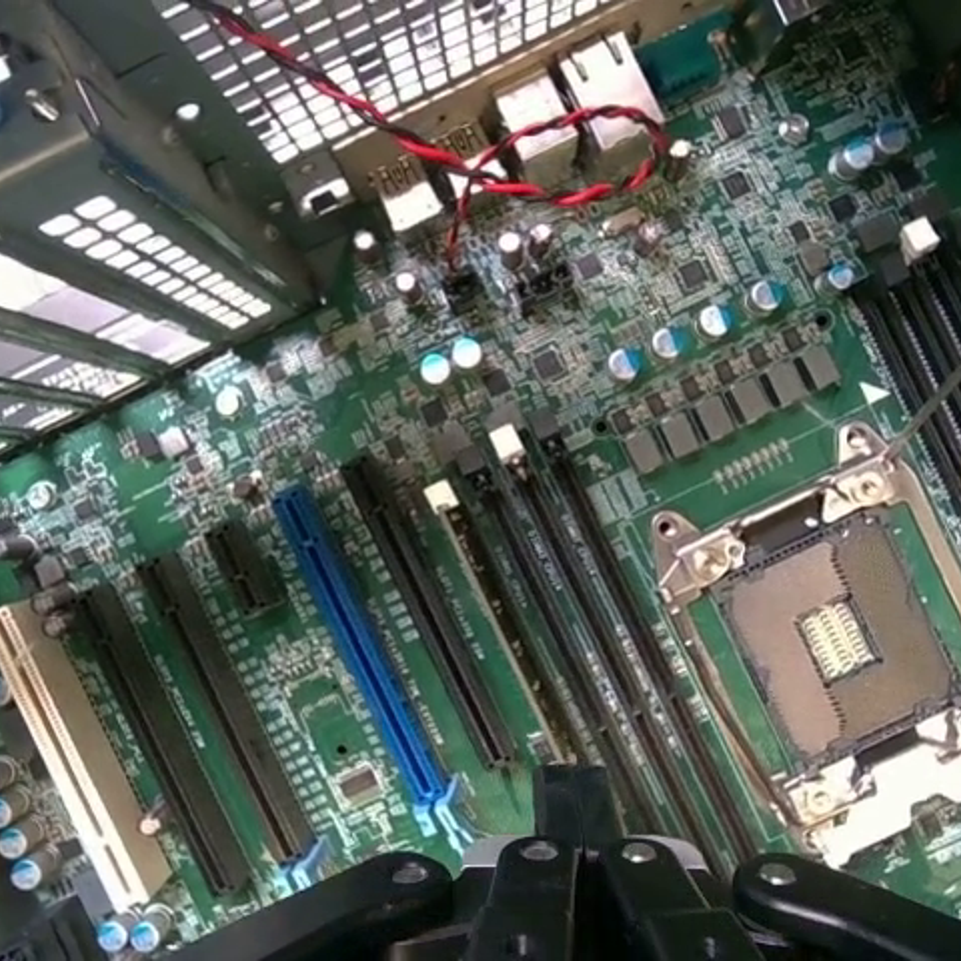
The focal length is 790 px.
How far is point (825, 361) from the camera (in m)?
0.207
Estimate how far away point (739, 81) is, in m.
0.214
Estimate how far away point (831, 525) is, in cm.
21.1
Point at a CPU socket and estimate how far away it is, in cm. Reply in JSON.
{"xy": [845, 657], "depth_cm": 21.4}
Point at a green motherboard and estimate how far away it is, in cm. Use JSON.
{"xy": [671, 241], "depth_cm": 21.5}
